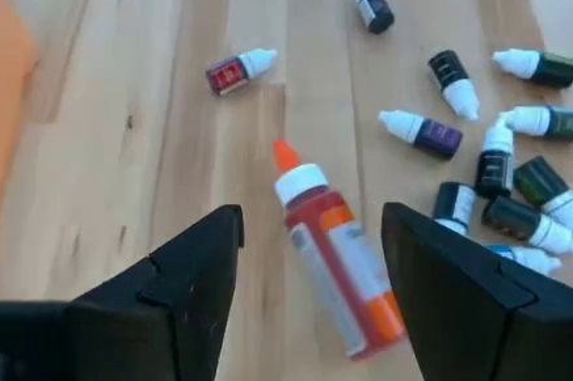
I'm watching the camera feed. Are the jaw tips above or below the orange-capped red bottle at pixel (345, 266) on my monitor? above
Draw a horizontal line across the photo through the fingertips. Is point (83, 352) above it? no
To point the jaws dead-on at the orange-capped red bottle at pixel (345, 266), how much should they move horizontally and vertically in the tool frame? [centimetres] right: 2.3 cm, then down: 6.3 cm
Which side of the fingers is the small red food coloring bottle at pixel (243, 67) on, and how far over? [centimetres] left: 3.1 cm
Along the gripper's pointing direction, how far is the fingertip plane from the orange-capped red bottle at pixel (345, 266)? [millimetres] 72 mm
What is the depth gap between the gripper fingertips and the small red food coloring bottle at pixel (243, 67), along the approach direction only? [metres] 0.178 m
